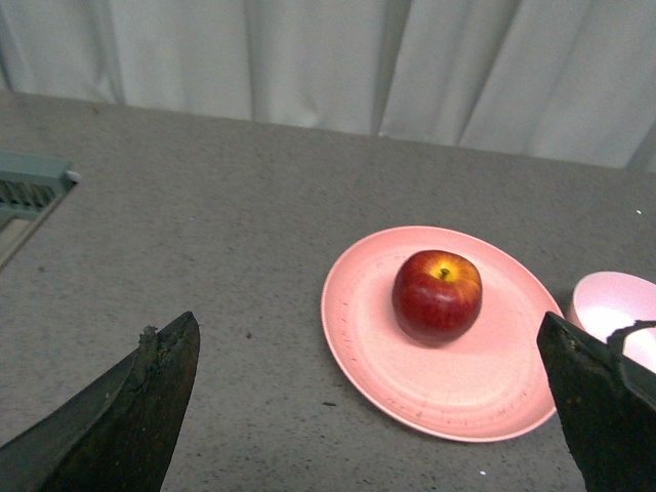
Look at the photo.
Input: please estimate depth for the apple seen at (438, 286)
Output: 0.332 m
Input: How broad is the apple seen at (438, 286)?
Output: 0.072 m
